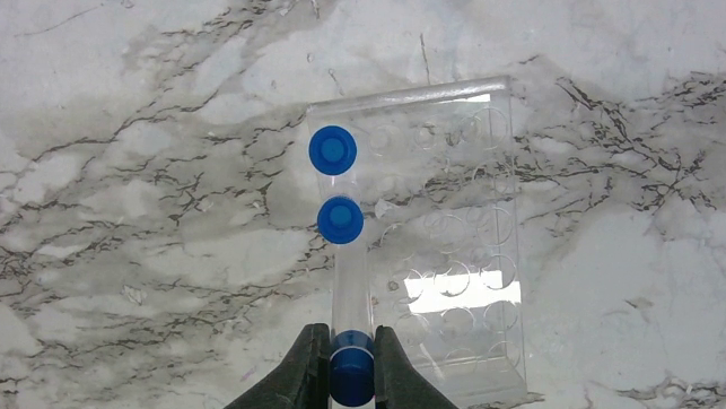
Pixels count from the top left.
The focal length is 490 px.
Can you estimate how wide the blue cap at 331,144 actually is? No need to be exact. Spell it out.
thirteen millimetres
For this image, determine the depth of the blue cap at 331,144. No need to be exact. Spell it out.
one hundred twenty-nine millimetres
